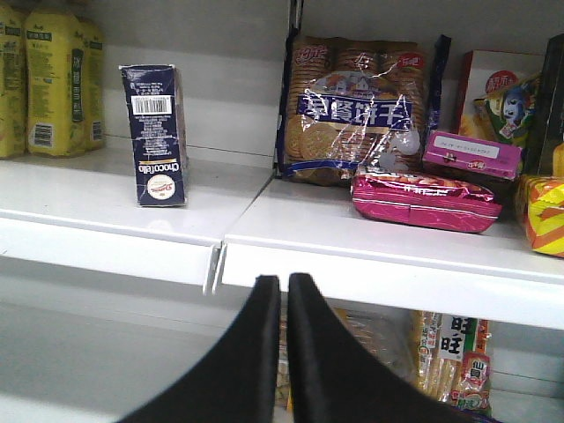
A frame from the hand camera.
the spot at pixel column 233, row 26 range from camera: 0.618 m.
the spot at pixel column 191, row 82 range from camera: 0.644 m.
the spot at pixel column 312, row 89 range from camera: 0.544 m.
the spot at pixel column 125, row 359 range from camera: 0.661 m.
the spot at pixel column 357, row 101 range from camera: 0.536 m.
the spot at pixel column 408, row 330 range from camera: 0.642 m.
